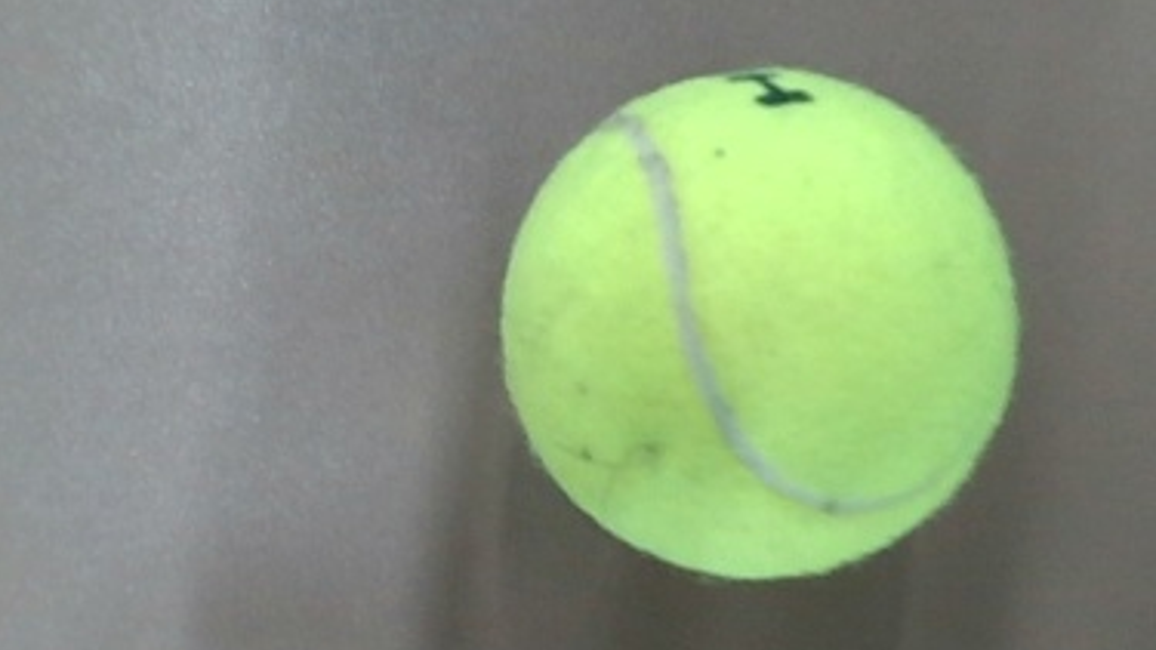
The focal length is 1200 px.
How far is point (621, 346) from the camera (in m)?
0.11
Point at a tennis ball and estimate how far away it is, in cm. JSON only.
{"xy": [759, 328], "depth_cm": 11.0}
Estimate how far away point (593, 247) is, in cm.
11.5
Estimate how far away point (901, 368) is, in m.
0.11
